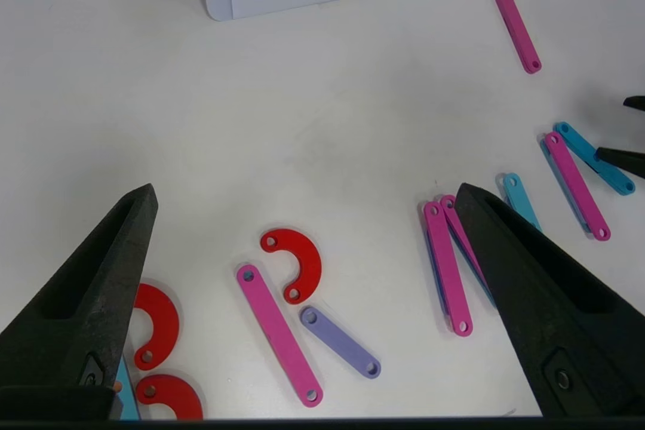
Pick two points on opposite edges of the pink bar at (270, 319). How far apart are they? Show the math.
Actual size ~ 13.2 cm
Edges: (242, 267), (316, 405)
Apparent size = sqrt((316 - 242)**2 + (405 - 267)**2) = 157 px
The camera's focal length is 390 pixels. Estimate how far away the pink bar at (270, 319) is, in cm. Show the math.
Distance from the camera = focal length * actual size / apparent size = 390 * 13.2 / 157 = 32.8 cm
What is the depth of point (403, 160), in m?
0.395
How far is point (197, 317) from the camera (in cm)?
32.6
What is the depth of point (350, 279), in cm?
35.8
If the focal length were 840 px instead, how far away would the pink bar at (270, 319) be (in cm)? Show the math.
Distance from the camera = focal length * actual size / apparent size = 840 * 13.2 / 157 = 70.6 cm
